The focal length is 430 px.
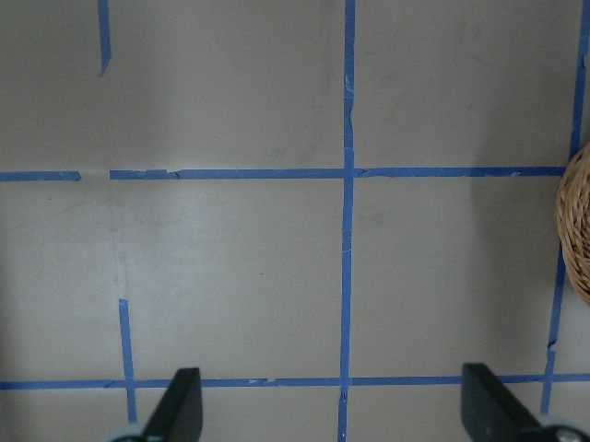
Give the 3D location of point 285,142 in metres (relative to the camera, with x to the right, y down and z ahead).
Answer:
(-0.012, -0.081, 0.441)

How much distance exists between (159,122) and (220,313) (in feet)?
0.702

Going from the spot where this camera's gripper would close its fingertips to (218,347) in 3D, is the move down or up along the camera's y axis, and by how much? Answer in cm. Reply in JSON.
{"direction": "down", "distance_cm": 8.5}

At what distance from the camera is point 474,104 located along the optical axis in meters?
0.438

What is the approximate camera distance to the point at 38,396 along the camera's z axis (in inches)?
19.32

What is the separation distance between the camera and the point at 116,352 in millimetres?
481

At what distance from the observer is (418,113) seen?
1.438 feet

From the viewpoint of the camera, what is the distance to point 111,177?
1.462 ft

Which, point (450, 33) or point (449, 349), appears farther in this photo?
point (449, 349)

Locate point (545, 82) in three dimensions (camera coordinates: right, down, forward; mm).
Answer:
(253, -141, 435)

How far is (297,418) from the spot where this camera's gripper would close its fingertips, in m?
0.381

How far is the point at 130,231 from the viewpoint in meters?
0.456

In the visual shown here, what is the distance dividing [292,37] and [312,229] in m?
0.195

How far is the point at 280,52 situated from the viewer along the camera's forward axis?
0.425 metres

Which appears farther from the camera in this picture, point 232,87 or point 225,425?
point 225,425

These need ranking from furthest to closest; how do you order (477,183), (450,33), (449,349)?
(449,349) > (477,183) > (450,33)

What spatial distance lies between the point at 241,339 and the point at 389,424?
20.2cm

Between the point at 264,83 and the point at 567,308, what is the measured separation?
16.31 inches

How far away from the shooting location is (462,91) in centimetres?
43.5

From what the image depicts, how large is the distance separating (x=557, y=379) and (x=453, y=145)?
303 mm

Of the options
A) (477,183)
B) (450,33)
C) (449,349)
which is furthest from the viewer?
(449,349)

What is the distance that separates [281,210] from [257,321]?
0.422ft

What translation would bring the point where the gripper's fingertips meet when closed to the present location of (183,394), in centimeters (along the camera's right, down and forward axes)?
(-4.5, -0.7, -3.4)

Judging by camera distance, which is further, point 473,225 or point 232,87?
point 473,225

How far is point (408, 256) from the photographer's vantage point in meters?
0.466

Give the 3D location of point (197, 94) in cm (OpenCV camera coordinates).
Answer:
(-10.0, -12.8, 43.1)

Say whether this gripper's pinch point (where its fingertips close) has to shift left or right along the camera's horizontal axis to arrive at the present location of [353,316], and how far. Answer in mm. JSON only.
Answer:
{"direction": "right", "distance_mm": 51}
